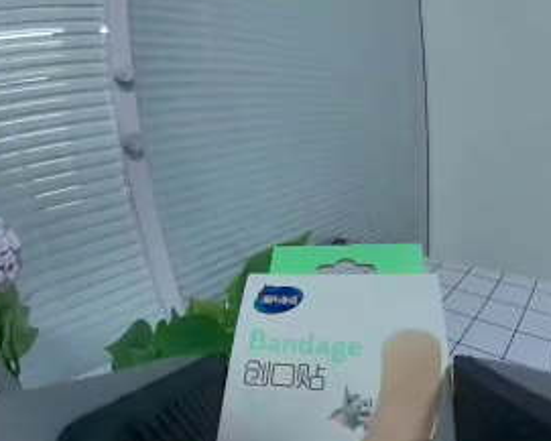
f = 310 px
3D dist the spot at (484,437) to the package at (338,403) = 1.6 inches
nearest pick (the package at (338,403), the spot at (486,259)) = The package at (338,403)
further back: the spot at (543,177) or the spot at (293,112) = The spot at (543,177)
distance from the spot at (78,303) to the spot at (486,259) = 54.4 inches
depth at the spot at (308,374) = 3.4 inches
